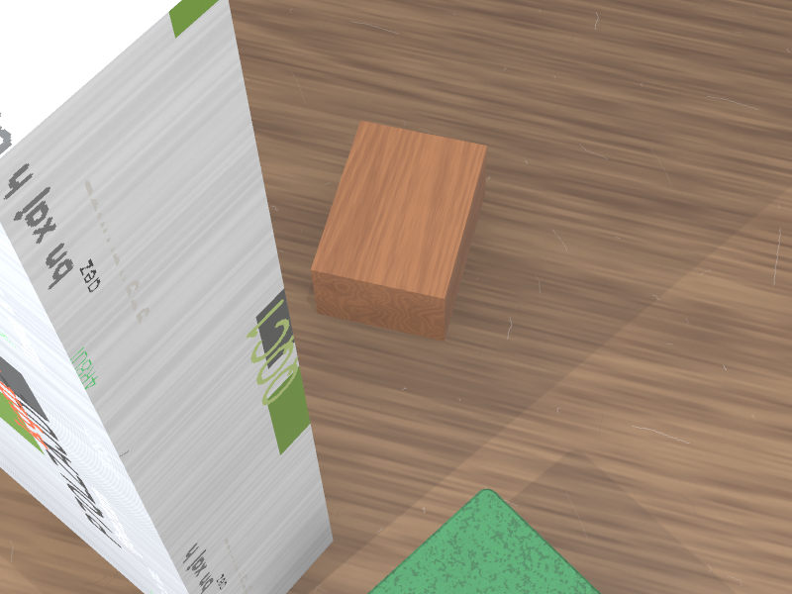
Of pixel column 182, row 113 and the block at pixel column 400, row 230, the more remote from the camera is the block at pixel column 400, row 230.
Pixel column 572, row 402 has a depth from the camera of 52.6 cm.
The estimated depth of pixel column 452, row 356 from the camera is 53.6 cm.
